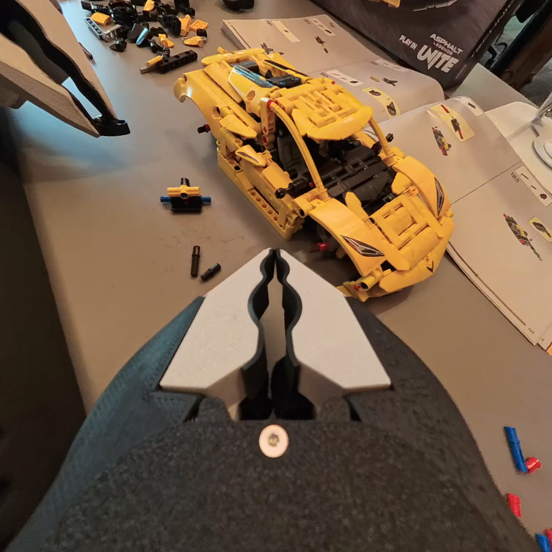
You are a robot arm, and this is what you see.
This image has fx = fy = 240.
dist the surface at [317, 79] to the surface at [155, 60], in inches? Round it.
8 in
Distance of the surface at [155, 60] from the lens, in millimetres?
264 mm
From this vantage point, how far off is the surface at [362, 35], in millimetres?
395 mm
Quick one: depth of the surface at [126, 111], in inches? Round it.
9 in
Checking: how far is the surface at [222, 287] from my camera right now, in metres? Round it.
0.10 m
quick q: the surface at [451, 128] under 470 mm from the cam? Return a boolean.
True
